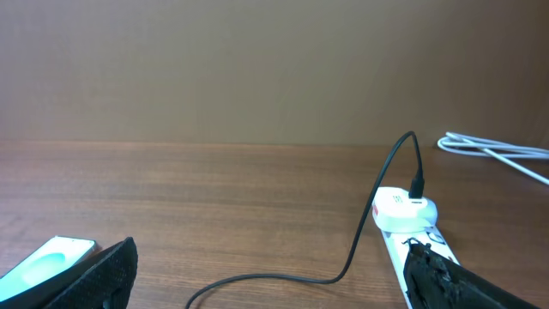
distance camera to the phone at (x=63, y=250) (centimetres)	34.2
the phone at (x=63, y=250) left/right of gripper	left
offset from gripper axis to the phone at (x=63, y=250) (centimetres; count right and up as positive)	(-25.9, -18.0)
